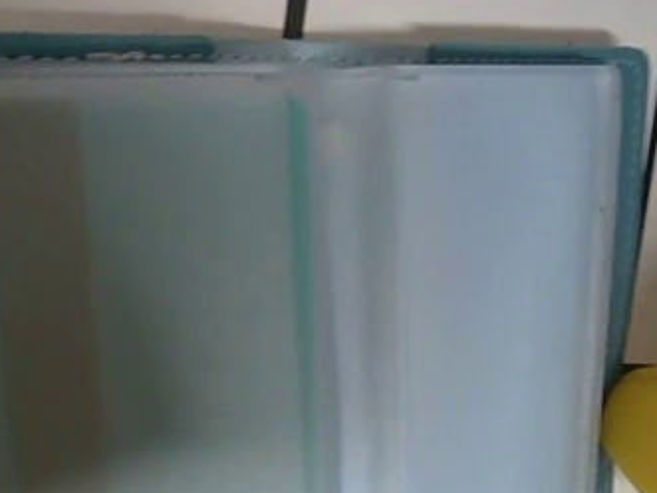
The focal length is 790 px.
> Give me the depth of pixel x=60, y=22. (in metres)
about 0.105 m
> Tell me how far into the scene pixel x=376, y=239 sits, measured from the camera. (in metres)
about 0.129 m
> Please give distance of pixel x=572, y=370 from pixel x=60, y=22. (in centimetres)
about 11.9 cm
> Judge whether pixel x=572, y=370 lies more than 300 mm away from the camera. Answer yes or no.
no
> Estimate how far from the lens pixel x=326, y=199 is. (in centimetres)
about 12.3 cm
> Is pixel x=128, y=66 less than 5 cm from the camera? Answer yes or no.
no
